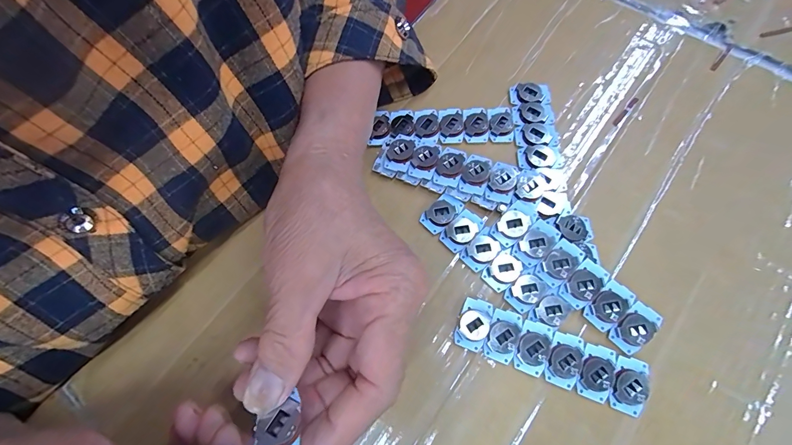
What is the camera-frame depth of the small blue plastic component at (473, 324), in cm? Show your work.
Edge pixels: (483, 300), (465, 348)
Physical size across the view: about 3.1 cm
Size in the image = sqrt((483 - 465)^2 + (348 - 300)^2) = 51 px
Focal length: about 360 px
Distance from the camera = focal length * physical size / size in the image = 360 * 3.1 / 51 = 21.9 cm
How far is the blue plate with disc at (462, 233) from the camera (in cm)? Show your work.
Edge pixels: (476, 214), (446, 247)
Physical size across the view: about 2.9 cm
Size in the image = sqrt((476 - 446)^2 + (247 - 214)^2) = 45 px
Distance from the camera = focal length * physical size / size in the image = 360 * 2.9 / 45 = 23.2 cm
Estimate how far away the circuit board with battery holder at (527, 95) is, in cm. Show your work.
Edge pixels: (508, 95), (550, 93)
Physical size across the view: about 3.1 cm
Size in the image = sqrt((550 - 508)^2 + (95 - 93)^2) = 42 px
Distance from the camera = focal length * physical size / size in the image = 360 * 3.1 / 42 = 26.6 cm
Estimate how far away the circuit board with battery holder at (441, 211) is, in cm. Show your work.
Edge pixels: (426, 229), (456, 199)
Physical size across the view: about 2.8 cm
Size in the image = sqrt((456 - 426)^2 + (229 - 199)^2) = 42 px
Distance from the camera = focal length * physical size / size in the image = 360 * 2.8 / 42 = 24.0 cm
